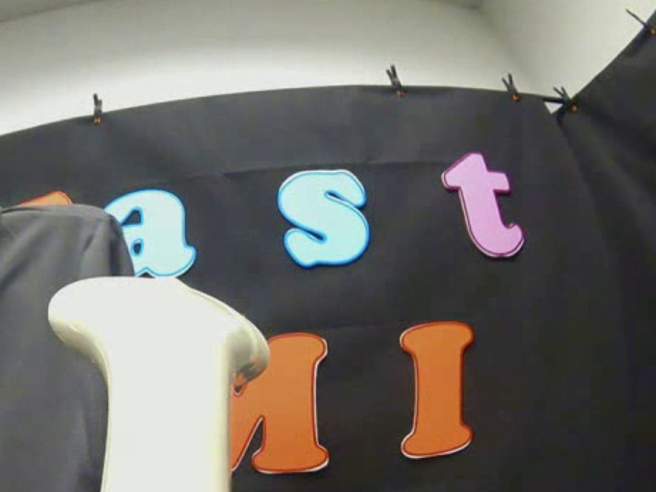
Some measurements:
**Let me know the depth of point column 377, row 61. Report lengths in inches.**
86.6 inches or so.

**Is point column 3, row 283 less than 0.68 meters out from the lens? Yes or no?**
Yes

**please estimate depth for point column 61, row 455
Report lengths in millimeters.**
Estimated at 239 millimeters.

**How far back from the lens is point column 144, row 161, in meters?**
Maybe 1.154 meters.

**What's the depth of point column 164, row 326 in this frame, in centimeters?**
Looks like 14.5 centimeters.

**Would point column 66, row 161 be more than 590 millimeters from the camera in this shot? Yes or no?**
Yes

